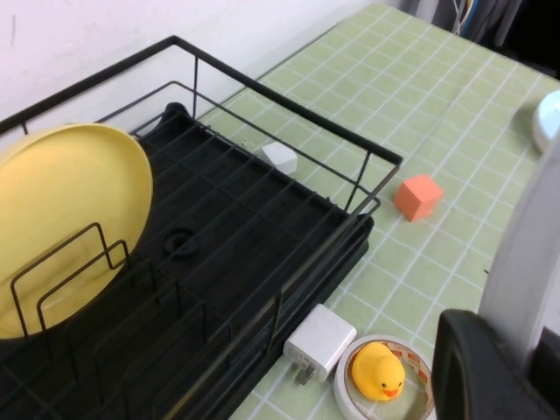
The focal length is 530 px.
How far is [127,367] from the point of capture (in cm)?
46.9

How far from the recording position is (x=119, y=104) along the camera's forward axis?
1.970 ft

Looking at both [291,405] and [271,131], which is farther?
[271,131]

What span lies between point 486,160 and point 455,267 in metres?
0.210

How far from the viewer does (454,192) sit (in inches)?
27.14

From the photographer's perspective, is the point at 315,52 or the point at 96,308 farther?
the point at 315,52

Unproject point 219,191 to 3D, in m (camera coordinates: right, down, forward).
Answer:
(-0.068, -0.031, 0.630)

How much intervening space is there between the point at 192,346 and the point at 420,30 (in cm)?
75.4

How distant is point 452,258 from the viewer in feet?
2.007

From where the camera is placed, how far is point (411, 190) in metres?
0.635

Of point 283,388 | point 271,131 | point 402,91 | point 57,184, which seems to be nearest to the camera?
point 283,388

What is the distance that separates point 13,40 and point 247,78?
239mm

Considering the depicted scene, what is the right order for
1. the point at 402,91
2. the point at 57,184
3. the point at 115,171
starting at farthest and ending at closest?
the point at 402,91 → the point at 115,171 → the point at 57,184

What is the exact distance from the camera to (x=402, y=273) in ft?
1.942

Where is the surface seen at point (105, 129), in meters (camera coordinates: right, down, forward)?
(-0.137, -0.070, 0.427)

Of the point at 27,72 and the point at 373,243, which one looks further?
the point at 373,243

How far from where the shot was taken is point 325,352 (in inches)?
19.10

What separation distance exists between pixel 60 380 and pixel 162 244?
0.170m

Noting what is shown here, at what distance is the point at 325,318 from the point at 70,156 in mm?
271

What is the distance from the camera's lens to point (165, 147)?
0.671 m

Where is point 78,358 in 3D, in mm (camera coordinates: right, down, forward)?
(-175, 125, 472)

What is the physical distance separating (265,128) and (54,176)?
1.217 ft

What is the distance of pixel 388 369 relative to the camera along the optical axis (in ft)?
1.556
